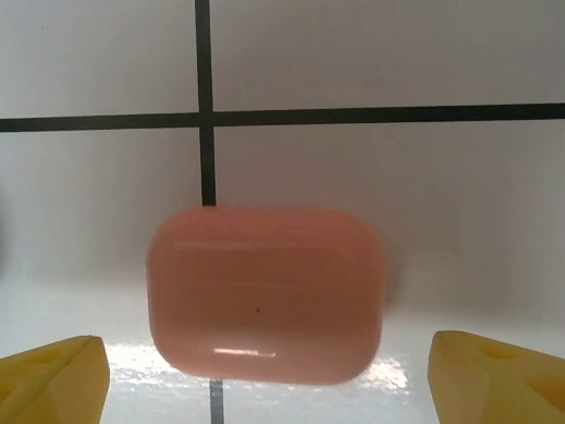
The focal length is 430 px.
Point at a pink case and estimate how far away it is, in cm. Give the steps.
Pixel: (267, 295)
Edge pixels: (147, 294), (384, 297)
Size in pixels = √((384 - 147)² + (297 - 294)²) = 237 px
True size ≈ 5.9 cm
Distance = focal length × true size / size in pixels = 430 × 5.9 / 237 = 10.7 cm
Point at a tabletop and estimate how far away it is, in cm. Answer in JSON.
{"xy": [400, 31], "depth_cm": 10.8}
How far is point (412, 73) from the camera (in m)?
0.11
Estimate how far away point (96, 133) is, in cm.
12.1
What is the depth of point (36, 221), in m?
0.13
